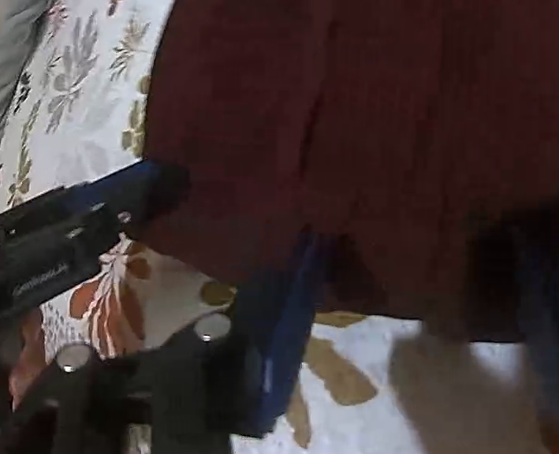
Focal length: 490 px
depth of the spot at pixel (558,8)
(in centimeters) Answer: 10.8
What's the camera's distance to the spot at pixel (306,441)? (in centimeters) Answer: 23.2
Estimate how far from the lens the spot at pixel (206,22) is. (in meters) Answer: 0.242
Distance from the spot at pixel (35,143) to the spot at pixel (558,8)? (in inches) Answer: 27.7
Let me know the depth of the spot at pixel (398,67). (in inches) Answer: 6.0
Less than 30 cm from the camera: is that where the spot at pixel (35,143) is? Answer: no
